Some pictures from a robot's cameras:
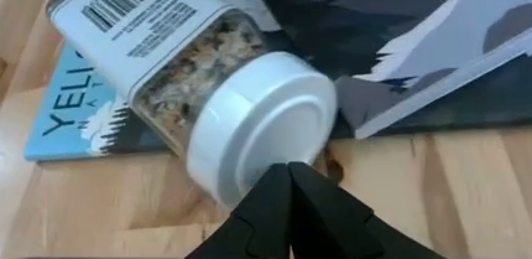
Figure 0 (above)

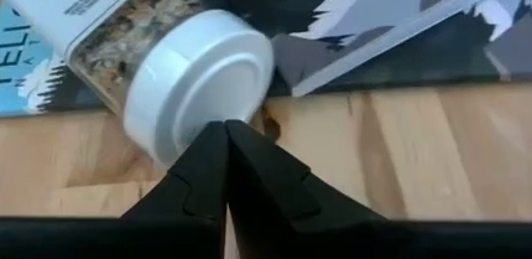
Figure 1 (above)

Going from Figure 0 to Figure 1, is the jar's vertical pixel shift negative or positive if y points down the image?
Negative
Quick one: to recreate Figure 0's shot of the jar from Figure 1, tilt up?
Yes
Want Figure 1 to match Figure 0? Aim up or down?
Up
